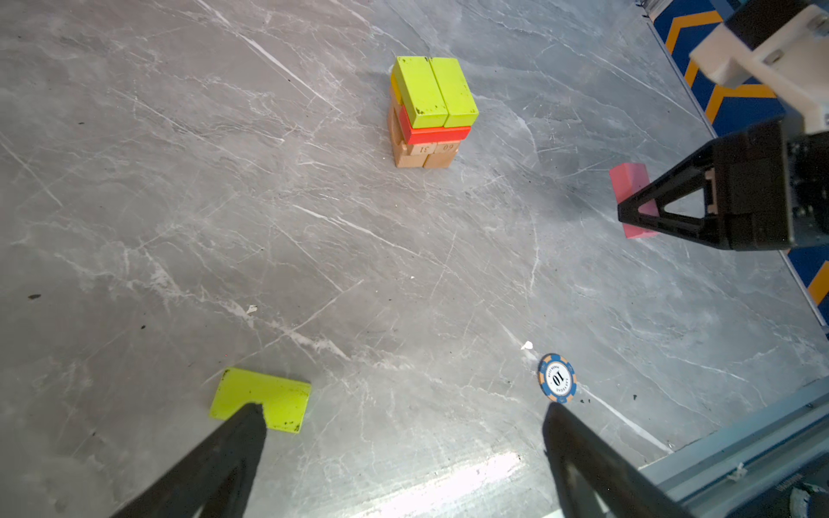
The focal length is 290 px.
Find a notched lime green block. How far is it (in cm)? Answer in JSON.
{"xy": [277, 399], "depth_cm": 20.4}
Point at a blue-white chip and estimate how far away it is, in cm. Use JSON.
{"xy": [557, 379], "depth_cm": 27.4}
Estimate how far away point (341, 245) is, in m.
0.265
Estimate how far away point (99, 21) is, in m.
0.275
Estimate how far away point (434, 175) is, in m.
0.316
